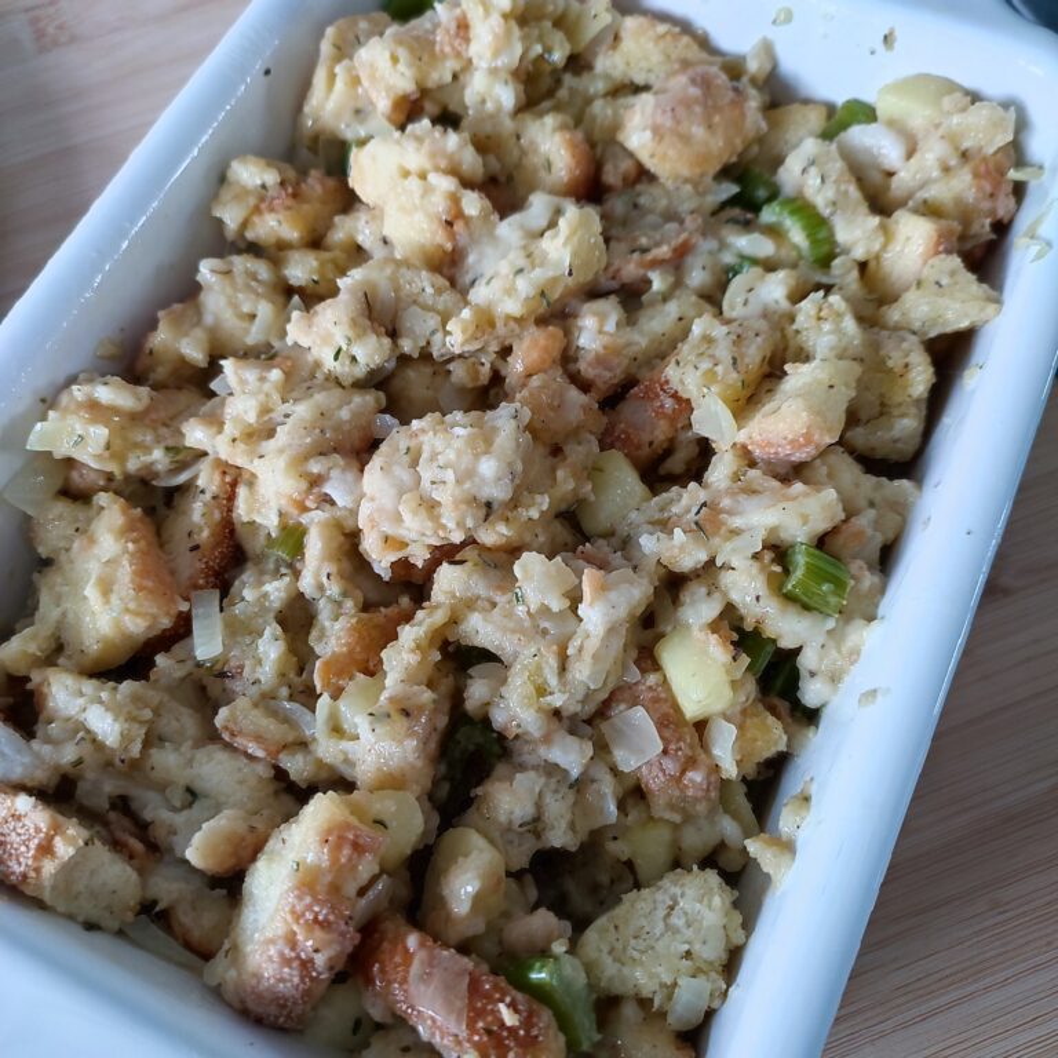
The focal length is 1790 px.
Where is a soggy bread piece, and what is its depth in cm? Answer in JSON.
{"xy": [460, 1003], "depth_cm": 36.7}
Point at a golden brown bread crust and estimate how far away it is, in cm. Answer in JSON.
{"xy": [298, 915], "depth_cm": 36.8}
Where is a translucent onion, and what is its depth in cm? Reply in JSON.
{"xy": [440, 985], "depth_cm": 36.8}
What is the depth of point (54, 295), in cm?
42.5
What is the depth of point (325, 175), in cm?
48.1
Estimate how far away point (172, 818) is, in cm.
39.8
